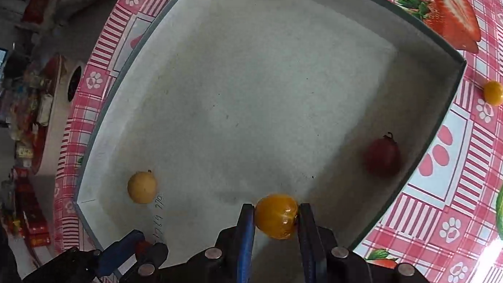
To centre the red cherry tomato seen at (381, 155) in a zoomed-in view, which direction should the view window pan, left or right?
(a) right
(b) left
a
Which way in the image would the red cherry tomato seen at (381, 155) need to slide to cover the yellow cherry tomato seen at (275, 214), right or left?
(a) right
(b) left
b
